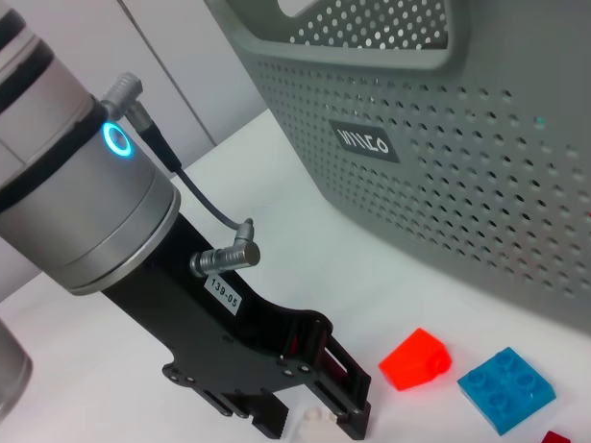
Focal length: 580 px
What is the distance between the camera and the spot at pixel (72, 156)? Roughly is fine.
The camera sees the spot at pixel (72, 156) at a depth of 20cm.
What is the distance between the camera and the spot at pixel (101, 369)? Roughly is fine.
The camera sees the spot at pixel (101, 369) at a depth of 45cm.
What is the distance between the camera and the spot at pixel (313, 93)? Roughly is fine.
The camera sees the spot at pixel (313, 93) at a depth of 32cm.
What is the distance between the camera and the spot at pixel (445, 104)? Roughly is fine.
The camera sees the spot at pixel (445, 104) at a depth of 23cm.
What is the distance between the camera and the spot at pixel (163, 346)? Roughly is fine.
The camera sees the spot at pixel (163, 346) at a depth of 44cm.
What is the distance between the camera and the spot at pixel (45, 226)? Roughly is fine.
The camera sees the spot at pixel (45, 226) at a depth of 20cm.
